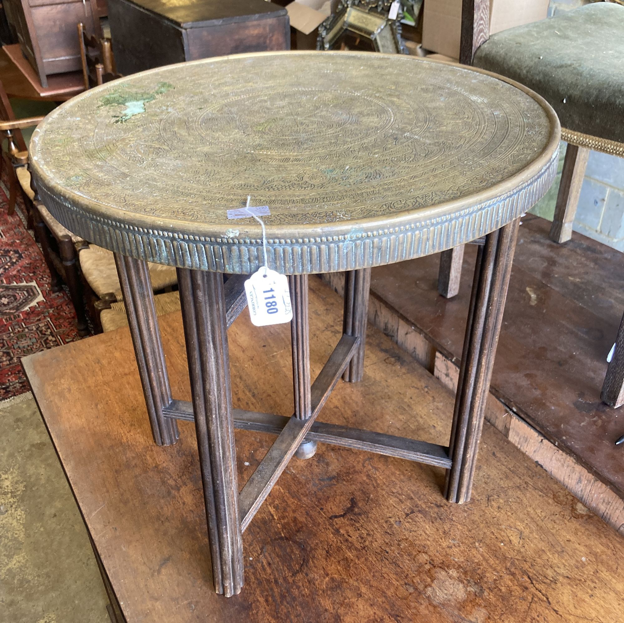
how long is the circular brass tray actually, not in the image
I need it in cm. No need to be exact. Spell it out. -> fifty-five centimetres
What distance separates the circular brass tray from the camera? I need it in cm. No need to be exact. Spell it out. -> ninety-nine centimetres
